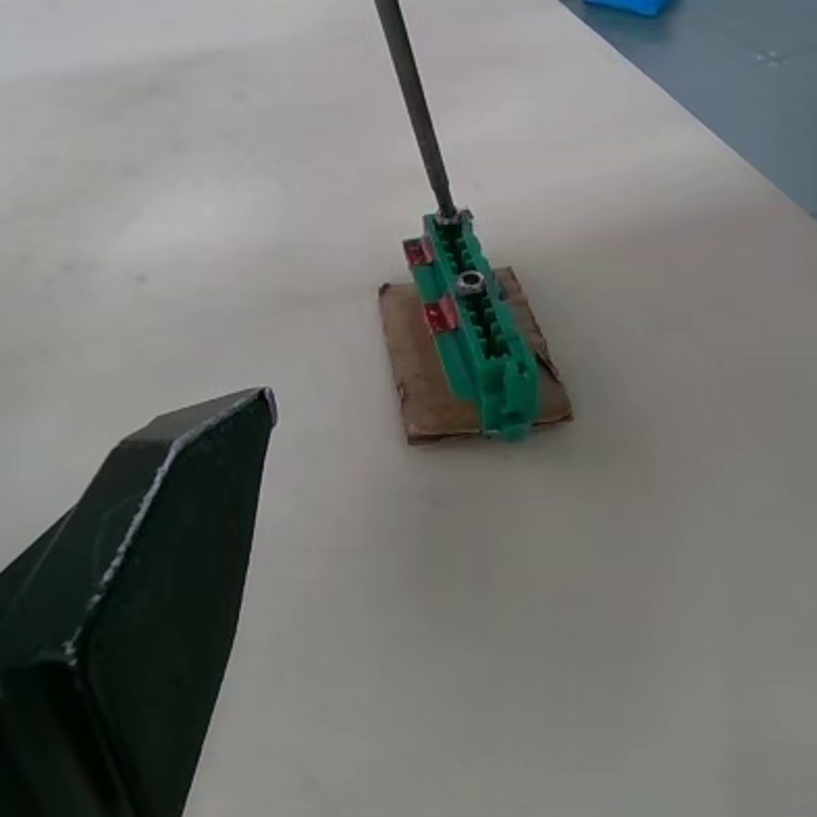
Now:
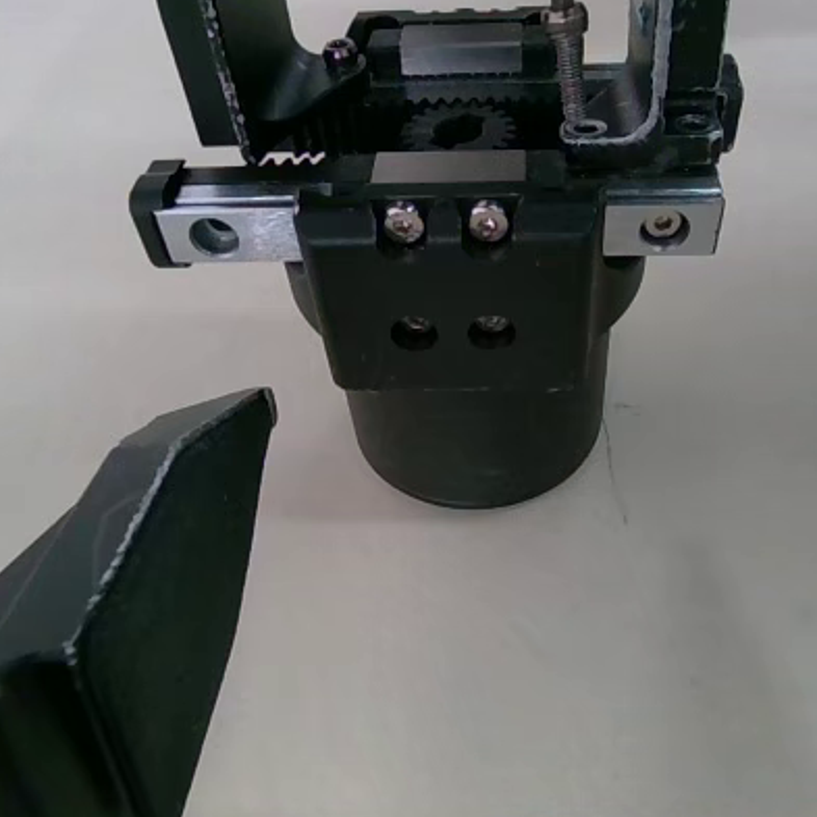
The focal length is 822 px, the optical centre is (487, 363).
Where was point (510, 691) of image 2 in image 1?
out of view
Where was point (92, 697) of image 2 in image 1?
on the gripper
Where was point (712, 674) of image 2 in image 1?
out of view
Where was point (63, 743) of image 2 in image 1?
on the gripper
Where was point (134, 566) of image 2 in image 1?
on the gripper
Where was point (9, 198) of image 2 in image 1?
out of view
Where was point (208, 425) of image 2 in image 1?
on the gripper
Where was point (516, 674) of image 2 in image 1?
out of view
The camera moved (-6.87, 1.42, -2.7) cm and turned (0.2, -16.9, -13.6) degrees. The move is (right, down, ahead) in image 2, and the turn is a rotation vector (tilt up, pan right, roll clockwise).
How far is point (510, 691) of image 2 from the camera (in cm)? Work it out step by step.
Match in image 1: out of view, so can't triangulate
Estimated depth ≈ 12.2 cm
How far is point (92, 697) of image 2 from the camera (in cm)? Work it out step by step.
Match in image 1: it moves with the camera, so can't triangulate
Estimated depth ≈ 5.7 cm
